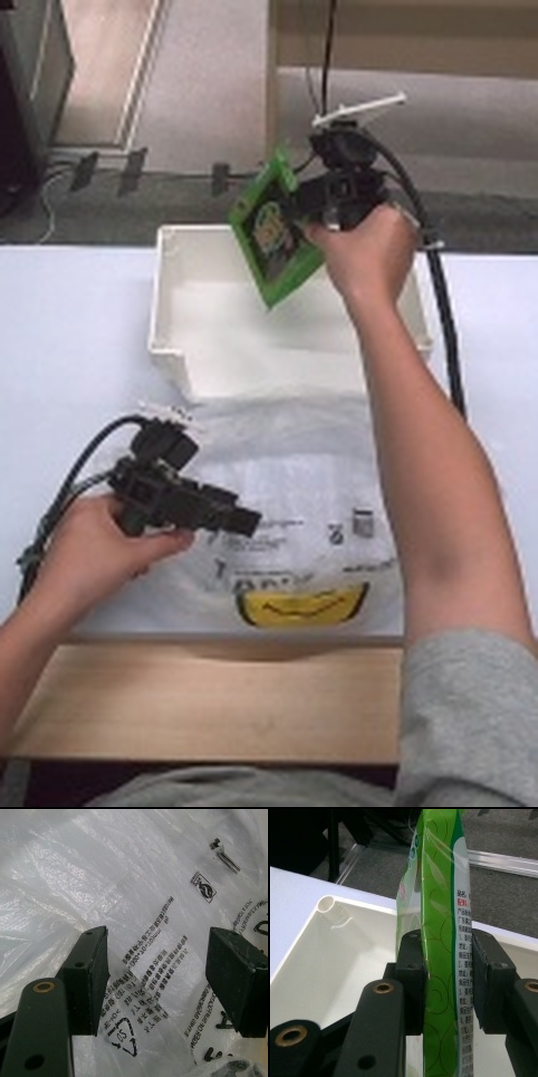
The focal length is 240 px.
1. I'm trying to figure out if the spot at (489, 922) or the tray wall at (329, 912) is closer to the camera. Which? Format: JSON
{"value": "tray wall at (329, 912)"}
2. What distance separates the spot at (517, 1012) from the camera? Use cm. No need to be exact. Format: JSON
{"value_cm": 7}
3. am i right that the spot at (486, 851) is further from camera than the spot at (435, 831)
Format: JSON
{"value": true}
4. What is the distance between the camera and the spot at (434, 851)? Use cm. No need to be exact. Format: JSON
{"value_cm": 9}
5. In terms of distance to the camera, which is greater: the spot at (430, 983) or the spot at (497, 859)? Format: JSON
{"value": "spot at (497, 859)"}
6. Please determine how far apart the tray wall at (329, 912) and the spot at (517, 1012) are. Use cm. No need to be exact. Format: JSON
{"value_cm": 19}
